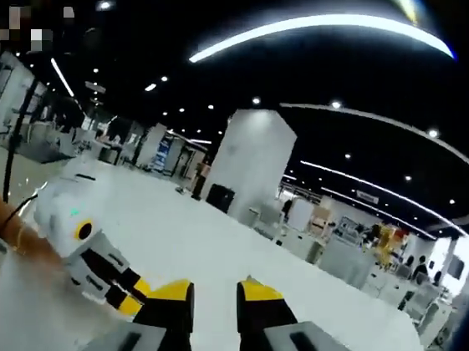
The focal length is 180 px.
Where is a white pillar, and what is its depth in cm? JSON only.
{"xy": [251, 160], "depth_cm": 297.6}
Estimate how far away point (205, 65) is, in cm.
268.3
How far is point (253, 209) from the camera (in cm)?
294.9
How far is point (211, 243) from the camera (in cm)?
67.6
